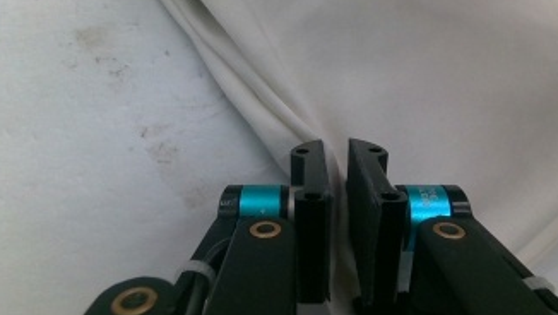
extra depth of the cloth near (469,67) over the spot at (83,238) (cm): 4
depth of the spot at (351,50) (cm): 13
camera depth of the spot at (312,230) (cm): 8
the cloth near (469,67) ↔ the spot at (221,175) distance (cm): 10
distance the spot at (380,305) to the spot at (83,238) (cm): 8
